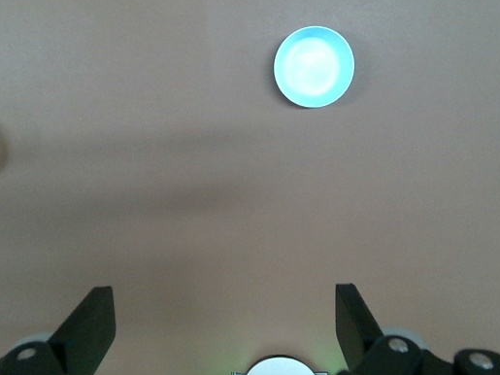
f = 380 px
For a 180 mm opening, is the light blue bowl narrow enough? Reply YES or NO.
YES
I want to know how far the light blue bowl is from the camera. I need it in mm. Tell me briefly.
Depth: 603 mm.
